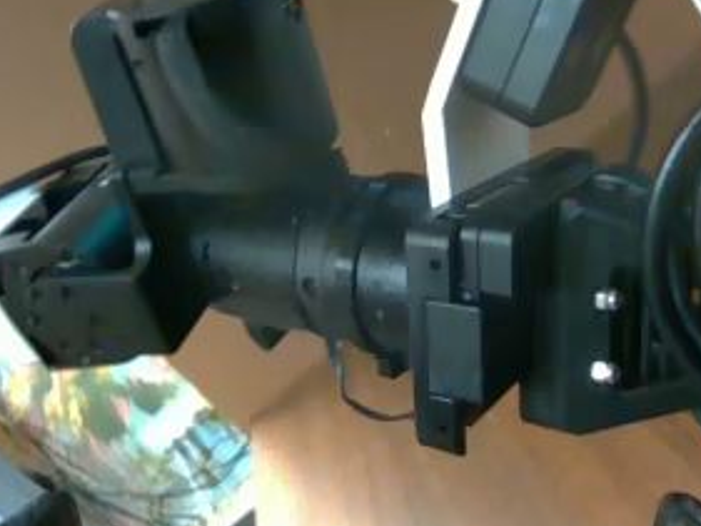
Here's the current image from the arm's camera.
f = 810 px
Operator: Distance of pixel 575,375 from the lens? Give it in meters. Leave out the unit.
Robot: 0.214
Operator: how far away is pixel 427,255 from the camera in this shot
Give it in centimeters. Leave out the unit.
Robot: 19.6
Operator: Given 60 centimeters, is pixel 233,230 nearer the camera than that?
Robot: Yep
